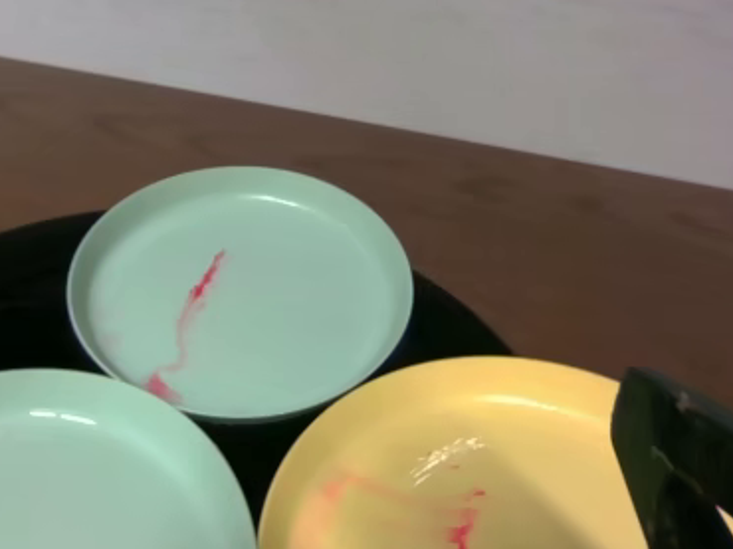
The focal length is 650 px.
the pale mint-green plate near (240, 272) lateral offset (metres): left 0.02
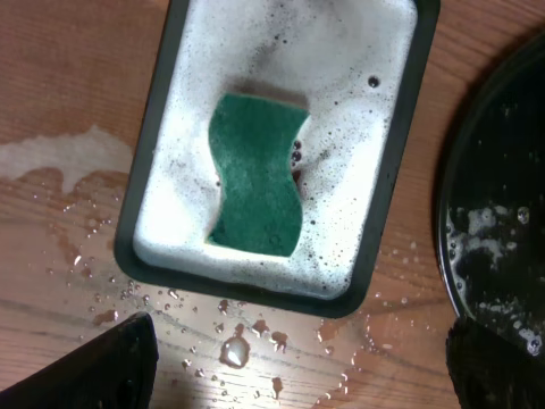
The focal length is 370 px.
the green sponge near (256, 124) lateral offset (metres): left 0.03
